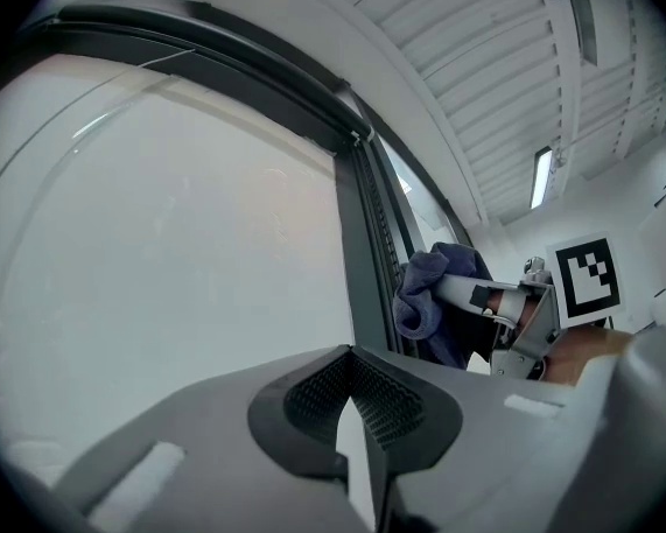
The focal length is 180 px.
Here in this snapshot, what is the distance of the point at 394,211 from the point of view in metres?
0.27

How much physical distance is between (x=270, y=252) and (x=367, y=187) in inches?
7.87

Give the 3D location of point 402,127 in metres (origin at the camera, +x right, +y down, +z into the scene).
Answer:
(0.497, -1.024, 1.031)

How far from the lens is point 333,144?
35.8 centimetres

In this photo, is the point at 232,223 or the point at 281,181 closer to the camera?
the point at 232,223

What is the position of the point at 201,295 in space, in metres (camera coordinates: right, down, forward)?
(-0.118, 0.026, 0.138)

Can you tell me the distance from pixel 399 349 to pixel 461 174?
79.07 inches

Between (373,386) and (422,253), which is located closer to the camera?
(373,386)

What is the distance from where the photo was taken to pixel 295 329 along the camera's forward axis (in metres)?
0.18

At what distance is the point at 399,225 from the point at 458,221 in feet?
7.82

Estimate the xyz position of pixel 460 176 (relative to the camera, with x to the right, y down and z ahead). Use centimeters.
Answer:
(128.3, -92.5, 142.2)

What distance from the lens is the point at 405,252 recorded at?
0.748 feet

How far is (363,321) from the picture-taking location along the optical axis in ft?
0.72

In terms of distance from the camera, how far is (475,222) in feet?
6.80

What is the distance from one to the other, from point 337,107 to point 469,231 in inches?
110.56

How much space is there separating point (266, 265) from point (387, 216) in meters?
0.18

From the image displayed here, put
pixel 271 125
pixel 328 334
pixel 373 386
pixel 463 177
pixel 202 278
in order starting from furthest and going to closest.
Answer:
pixel 463 177, pixel 271 125, pixel 328 334, pixel 202 278, pixel 373 386

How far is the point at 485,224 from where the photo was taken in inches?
83.09

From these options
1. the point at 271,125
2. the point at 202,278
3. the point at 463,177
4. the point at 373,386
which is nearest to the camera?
the point at 373,386

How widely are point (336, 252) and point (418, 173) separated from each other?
1522 mm

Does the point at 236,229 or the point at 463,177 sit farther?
the point at 463,177

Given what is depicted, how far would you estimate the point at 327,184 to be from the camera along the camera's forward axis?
1.096 feet

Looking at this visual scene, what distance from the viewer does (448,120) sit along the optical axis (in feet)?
3.42
